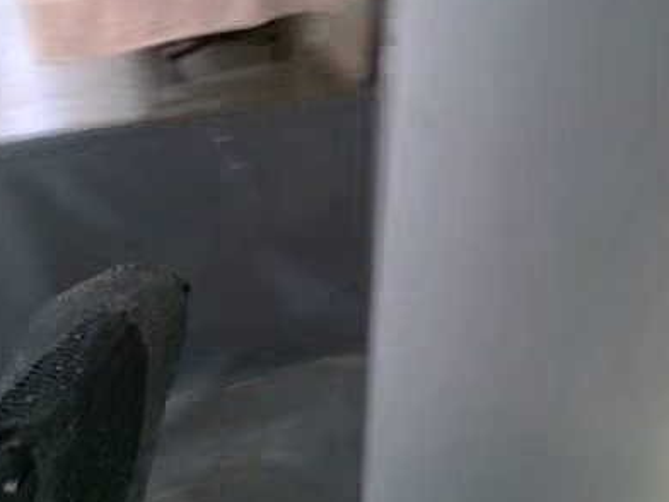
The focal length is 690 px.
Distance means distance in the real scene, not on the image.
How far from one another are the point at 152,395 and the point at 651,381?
58mm

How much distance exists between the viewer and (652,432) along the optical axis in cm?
5.1

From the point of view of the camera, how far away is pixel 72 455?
2.65 inches

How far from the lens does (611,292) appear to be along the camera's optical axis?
0.146ft

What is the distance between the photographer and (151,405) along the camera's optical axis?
0.277ft

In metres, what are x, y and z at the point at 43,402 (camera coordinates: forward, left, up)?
(0.066, 0.027, -0.014)

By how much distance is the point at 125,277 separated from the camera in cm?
9.2

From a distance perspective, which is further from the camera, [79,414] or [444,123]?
[79,414]

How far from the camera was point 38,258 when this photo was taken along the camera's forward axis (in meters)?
0.322

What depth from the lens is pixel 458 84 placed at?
4.2cm

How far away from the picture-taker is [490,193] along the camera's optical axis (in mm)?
44

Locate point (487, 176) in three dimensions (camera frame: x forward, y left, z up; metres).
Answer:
(0.044, -0.010, 0.005)

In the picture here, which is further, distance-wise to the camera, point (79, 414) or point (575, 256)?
point (79, 414)

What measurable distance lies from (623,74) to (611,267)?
12 mm

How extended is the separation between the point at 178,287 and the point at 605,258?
7.1 centimetres

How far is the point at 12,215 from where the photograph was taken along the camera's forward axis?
34.9cm

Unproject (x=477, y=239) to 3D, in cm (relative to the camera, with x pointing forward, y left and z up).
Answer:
(4.6, -1.0, 0.1)

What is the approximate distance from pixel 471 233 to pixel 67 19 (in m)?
0.877
